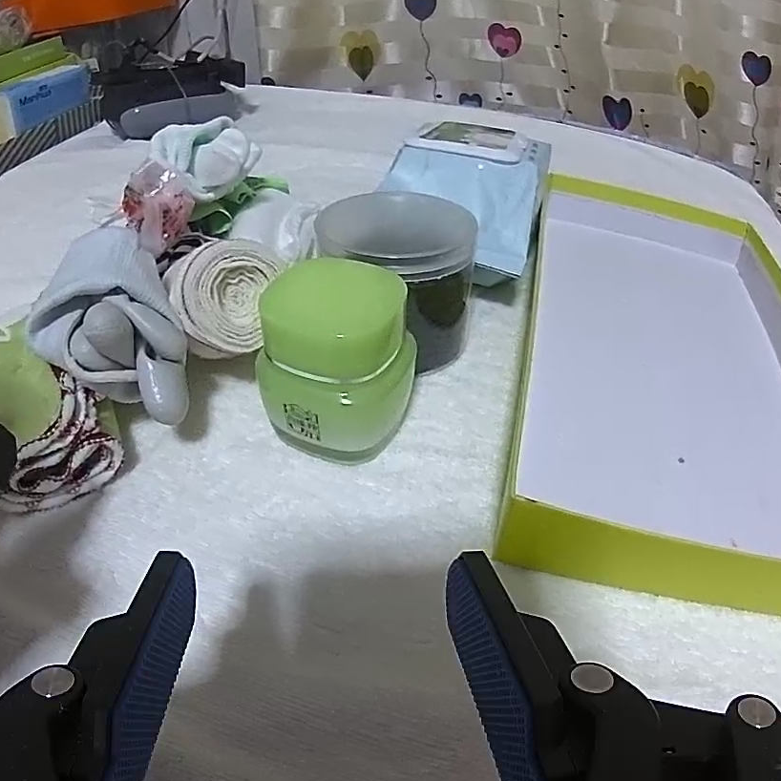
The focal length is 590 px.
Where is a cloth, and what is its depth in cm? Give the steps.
Location: (215, 284)
Endpoints: (200, 356), (232, 241)
Span in the image = sqrt((232 - 200)^2 + (356 - 241)^2) = 119 px
Physical span: about 4.6 cm
Depth = focal length * physical span / span in the image = 590 * 4.6 / 119 = 22.8 cm
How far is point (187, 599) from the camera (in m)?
0.110
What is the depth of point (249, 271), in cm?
21.8
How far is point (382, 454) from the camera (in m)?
0.220
